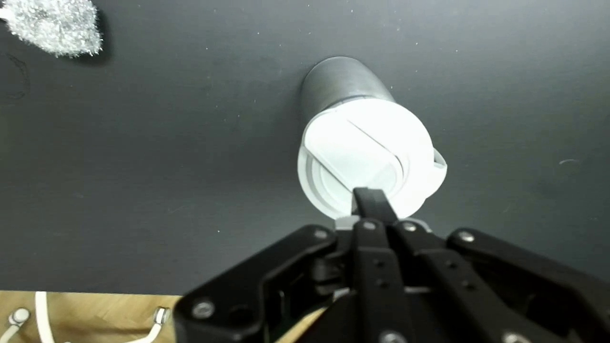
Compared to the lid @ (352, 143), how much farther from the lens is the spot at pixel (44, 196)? 30.0cm.
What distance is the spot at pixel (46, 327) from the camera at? 132.4cm.
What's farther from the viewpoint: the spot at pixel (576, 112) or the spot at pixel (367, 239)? That would be the spot at pixel (576, 112).
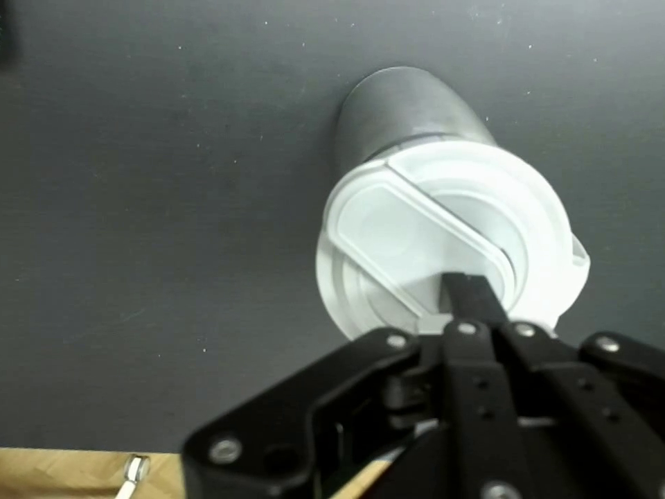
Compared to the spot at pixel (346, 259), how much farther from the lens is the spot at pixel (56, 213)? 26.2cm.
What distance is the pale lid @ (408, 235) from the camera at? 16.8cm.
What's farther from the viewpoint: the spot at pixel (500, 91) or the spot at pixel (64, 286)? That would be the spot at pixel (64, 286).
